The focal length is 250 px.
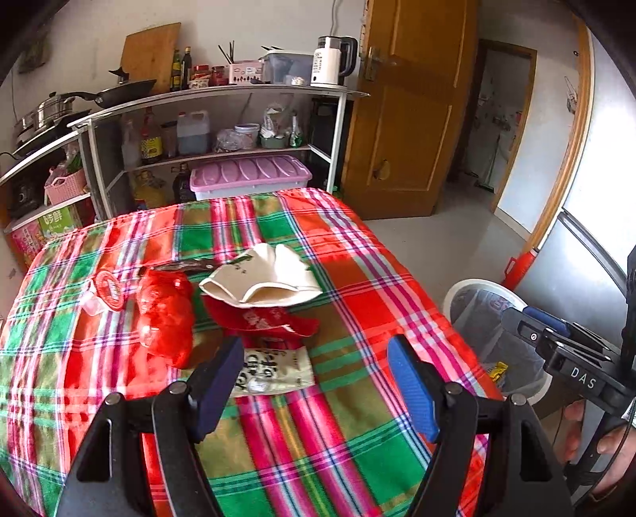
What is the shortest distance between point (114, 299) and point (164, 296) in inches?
3.59

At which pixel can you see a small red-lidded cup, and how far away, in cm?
(105,294), 16.8 cm

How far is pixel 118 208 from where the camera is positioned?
2.722 feet

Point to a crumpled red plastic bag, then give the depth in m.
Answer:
[167,314], 0.142 m

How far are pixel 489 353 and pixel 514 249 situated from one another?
175.7 centimetres

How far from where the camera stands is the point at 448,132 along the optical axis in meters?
1.15

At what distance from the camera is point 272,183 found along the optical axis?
3.138 feet

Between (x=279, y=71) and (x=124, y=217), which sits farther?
(x=279, y=71)

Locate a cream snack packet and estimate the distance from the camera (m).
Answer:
[274, 371], 0.168 m

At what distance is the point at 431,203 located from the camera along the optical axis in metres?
1.51

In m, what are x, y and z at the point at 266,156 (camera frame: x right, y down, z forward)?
(-0.257, -0.628, 1.183)

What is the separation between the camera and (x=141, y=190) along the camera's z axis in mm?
970

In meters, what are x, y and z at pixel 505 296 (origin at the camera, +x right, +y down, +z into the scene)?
(0.355, 0.043, 0.351)

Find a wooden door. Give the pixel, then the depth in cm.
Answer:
[402, 111], 98.6 cm

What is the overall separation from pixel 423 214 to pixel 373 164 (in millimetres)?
618

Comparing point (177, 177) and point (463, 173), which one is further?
point (463, 173)

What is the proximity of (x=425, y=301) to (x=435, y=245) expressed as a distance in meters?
1.23

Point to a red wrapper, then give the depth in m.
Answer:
[262,316], 0.195 m

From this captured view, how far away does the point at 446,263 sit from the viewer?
1207 mm

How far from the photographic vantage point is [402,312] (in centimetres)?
23.3

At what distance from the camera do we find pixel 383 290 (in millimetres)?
255

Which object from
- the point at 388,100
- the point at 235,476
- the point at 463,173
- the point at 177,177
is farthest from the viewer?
the point at 463,173

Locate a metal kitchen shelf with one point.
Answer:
(222, 92)
